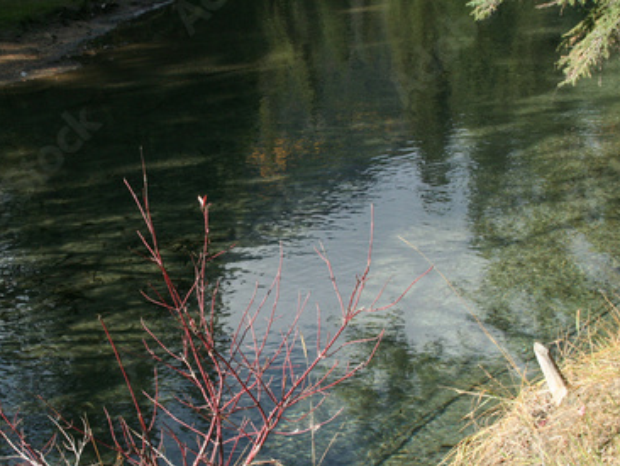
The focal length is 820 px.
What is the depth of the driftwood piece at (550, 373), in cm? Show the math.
Opposite edges: (537, 341), (560, 404)
Physical span ≈ 30.8 cm
Span in pixels = sqrt((560 - 537)^2 + (404 - 341)^2) = 67 px
Distance from the camera = focal length * physical span / span in pixels = 820 * 30.8 / 67 = 377.0 cm
